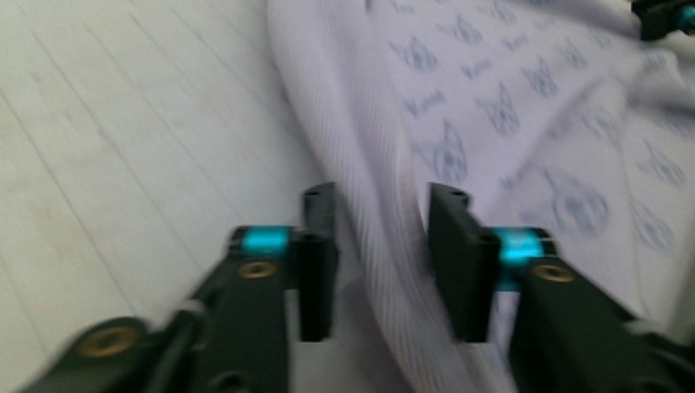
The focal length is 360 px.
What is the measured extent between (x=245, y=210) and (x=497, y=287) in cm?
8.5

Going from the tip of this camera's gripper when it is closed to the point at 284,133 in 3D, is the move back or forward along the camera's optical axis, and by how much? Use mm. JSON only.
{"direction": "forward", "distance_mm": 35}

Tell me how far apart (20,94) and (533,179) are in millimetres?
214

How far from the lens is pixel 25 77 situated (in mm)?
135

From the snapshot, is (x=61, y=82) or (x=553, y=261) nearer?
(x=553, y=261)

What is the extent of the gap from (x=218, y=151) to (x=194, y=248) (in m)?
0.04

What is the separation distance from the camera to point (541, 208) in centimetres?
15.7

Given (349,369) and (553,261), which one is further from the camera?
(349,369)

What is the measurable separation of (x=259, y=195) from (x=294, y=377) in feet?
0.20

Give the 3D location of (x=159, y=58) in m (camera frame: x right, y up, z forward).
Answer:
(-0.084, 0.062, 0.157)

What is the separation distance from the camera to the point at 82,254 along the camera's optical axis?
10.4 cm

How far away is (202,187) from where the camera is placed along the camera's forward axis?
0.13m

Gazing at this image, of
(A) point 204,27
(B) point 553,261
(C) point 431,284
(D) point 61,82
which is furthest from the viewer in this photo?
(A) point 204,27

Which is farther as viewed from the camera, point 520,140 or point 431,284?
point 520,140

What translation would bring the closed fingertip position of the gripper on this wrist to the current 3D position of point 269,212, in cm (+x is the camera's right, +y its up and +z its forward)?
(-3.7, 0.2, 1.3)

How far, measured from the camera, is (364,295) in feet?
0.32

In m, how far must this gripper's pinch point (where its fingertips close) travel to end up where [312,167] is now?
0.04

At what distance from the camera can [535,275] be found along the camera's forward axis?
0.07 metres

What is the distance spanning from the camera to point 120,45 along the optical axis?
6.17 inches

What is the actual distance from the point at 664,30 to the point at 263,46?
308 mm

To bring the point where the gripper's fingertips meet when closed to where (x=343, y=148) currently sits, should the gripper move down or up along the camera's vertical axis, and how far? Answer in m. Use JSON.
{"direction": "up", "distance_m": 0.024}

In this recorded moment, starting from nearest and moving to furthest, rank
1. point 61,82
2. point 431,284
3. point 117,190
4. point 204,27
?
point 431,284, point 117,190, point 61,82, point 204,27

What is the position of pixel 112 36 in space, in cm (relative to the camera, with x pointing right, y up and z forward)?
(-10.6, 7.2, 15.9)

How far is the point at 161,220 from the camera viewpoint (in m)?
0.12

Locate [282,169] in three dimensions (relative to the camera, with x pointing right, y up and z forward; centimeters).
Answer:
(-2.5, 1.0, 13.8)

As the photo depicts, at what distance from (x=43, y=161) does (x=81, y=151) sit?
0.01 metres

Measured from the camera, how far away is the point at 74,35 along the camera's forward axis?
0.505 ft
